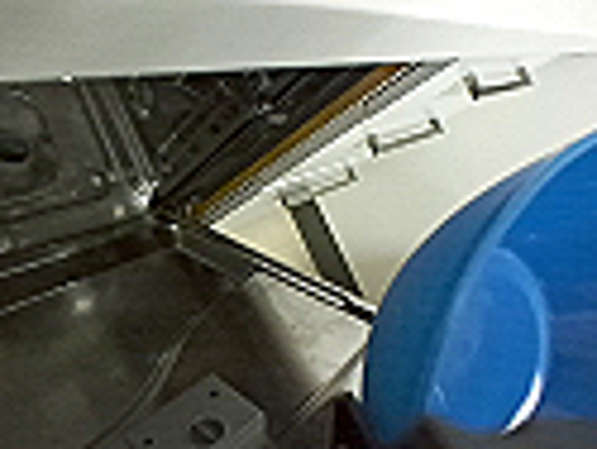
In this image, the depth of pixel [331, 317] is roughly 512 millimeters.
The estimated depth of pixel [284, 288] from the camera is 571 millimeters.
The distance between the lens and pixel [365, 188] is 1137 millimeters.
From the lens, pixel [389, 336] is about 115 millimeters away.
